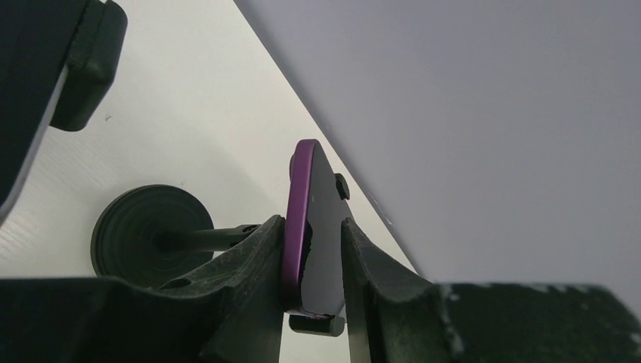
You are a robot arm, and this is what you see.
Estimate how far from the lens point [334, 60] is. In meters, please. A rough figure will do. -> 0.48 m
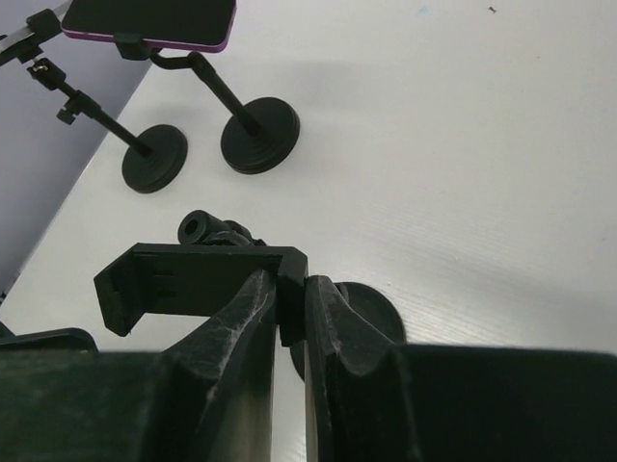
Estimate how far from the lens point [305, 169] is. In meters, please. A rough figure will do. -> 0.51 m
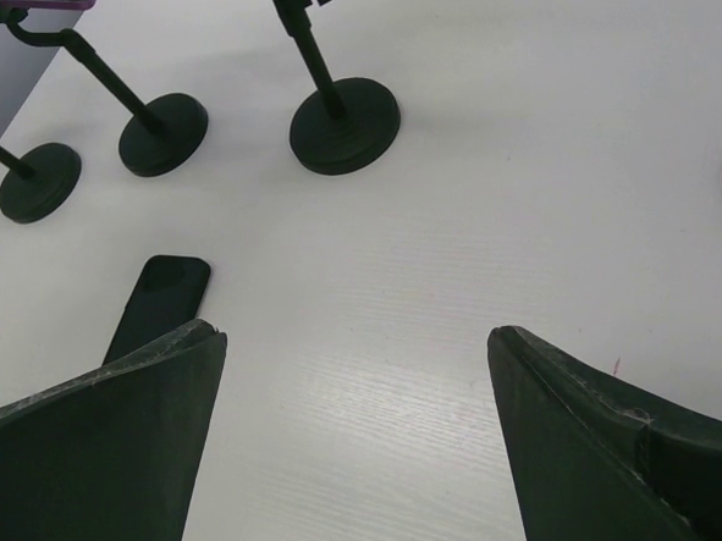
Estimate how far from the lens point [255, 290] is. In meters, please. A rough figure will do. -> 0.47 m
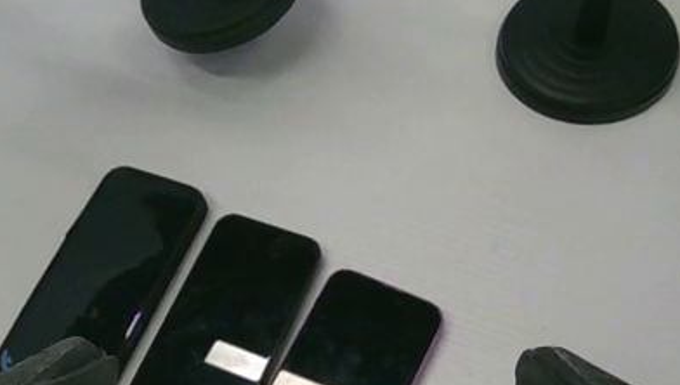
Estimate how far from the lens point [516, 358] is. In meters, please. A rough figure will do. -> 0.40 m
